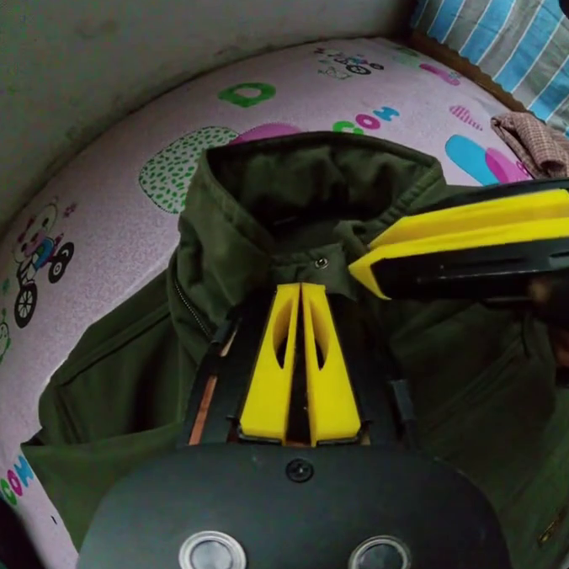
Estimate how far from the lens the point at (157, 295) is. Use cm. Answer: 18.0cm
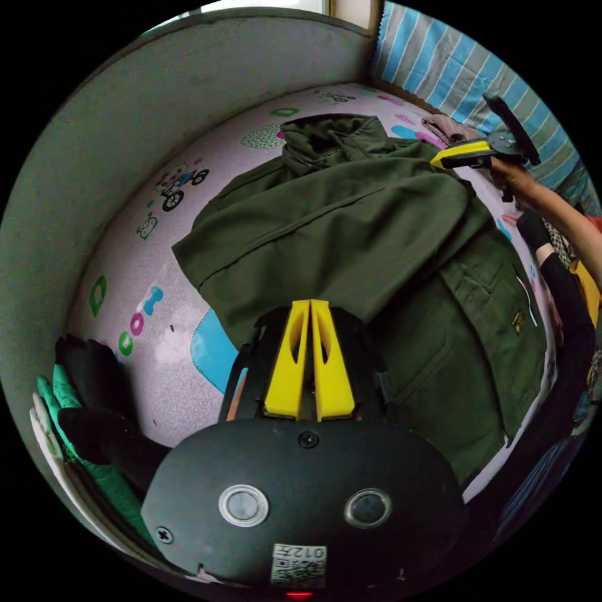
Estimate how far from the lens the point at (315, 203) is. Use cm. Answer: 21.2cm
